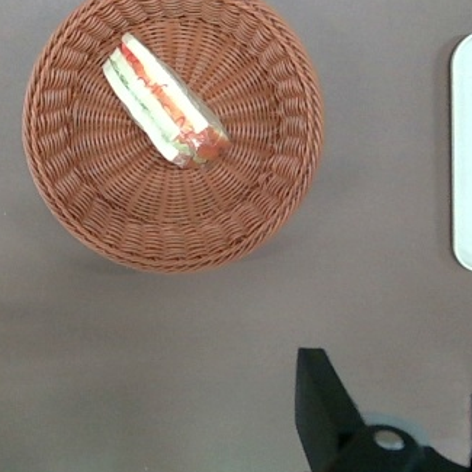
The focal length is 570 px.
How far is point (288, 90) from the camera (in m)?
0.563
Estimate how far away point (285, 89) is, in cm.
56.6
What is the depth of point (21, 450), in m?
0.673
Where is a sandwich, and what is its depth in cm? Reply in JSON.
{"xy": [166, 100], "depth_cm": 49.4}
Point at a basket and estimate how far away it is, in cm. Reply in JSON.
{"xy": [71, 192], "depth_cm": 58.3}
